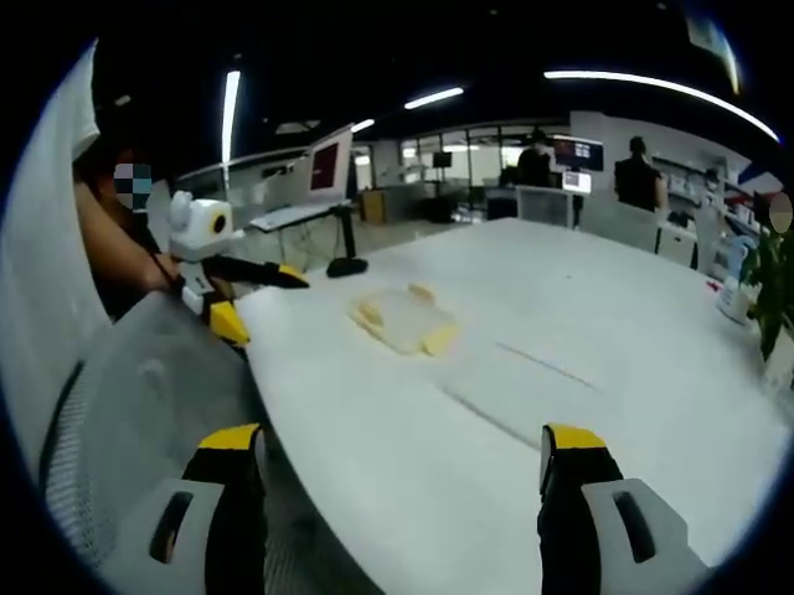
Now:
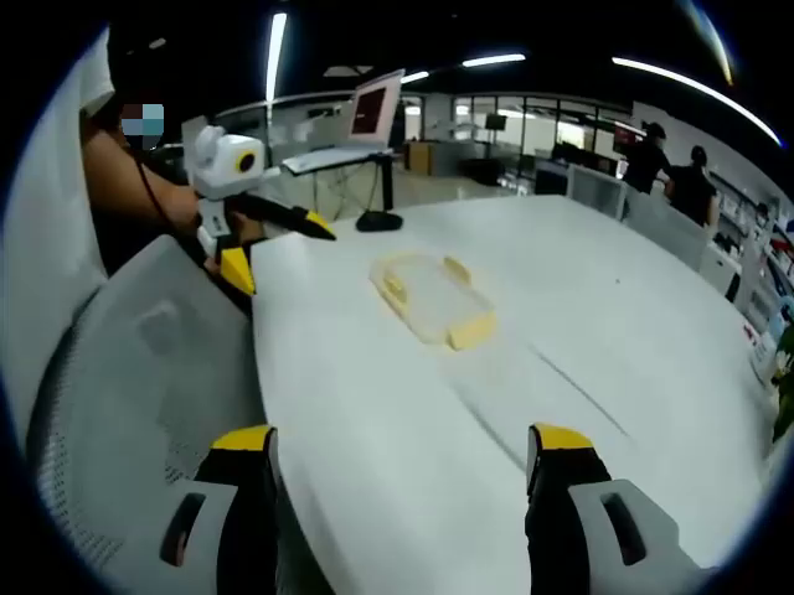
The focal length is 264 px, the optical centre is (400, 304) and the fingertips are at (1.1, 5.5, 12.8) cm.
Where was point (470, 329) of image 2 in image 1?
[438, 337]
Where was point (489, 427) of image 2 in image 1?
[475, 407]
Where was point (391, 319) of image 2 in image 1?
[370, 342]
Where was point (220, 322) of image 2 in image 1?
[220, 364]
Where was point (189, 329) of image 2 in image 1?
[186, 374]
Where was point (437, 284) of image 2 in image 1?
[407, 308]
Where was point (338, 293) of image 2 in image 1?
[321, 329]
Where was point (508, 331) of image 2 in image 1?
[473, 334]
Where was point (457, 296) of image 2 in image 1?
[425, 315]
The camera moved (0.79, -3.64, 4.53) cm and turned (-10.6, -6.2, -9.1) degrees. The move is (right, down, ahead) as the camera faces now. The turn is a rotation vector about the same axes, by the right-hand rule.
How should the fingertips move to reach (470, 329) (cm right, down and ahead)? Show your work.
Same point in image 1: (438, 337)
Lens distortion: small
Corrected for the turn = (438, 337) rotated by (10.6, 6.2, 9.1) degrees = (465, 296)
Parallax in y = 296 - 329 = -33 px
Pixels from centre = 296 - 304 = -8 px
Depth = (focal length * move down - pixels from centre * move ahead) / parallax = (264 * (-3.64) - (-8) * 4.53) / (-33) = (-960.96 - (-36.24)) / (-33) = -924.72 / (-33) = 28.0 cm
Right of the camera ~ 7.6 cm
Down from the camera ~ 2.7 cm
From the fingertips = (right, down, depth) - fingertips = (7.6, 2.7, 28.0) - (1.1, 5.5, 12.8) = (6.5, -2.8, 15.2) cm
Would closing now pinch that exact spot? no
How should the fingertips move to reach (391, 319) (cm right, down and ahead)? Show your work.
Same point in image 1: (370, 342)
Lens distortion: small
Corrected for the turn = (370, 342) rotated by (10.6, 6.2, 9.1) degrees = (397, 290)
Parallax in y = 290 - 319 = -29 px
Pixels from centre = 290 - 304 = -14 px
Depth = (focal length * move down - pixels from centre * move ahead) / parallax = (264 * (-3.64) - (-14) * 4.53) / (-29) = (-960.96 - (-63.42)) / (-29) = -897.54 / (-29) = 30.9 cm
Right of the camera = (x - centre x) * depth / focal length = (391 - 400) * 30.9 / 264 = -1.1 cm
Down from the camera = (y - centre y) * depth / focal length = (319 - 304) * 30.9 / 264 = 1.8 cm
From the fingertips = (right, down, depth) - fingertips = (-1.1, 1.8, 30.9) - (1.1, 5.5, 12.8) = (-2.2, -3.7, 18.1) cm
Would closing now pinch that exact spot? no
